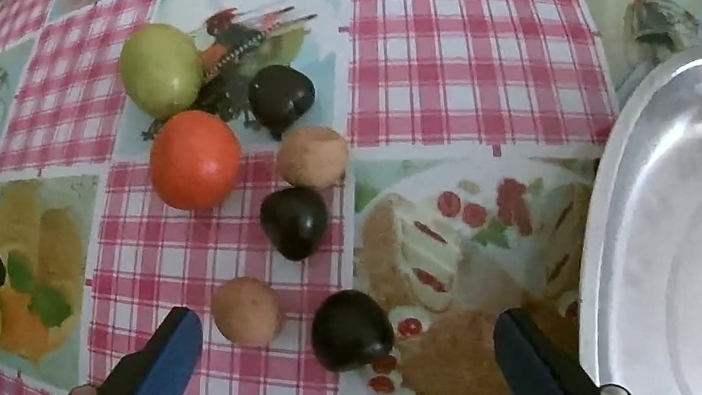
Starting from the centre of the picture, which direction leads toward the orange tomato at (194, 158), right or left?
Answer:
left
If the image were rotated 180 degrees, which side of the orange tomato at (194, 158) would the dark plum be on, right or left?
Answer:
left
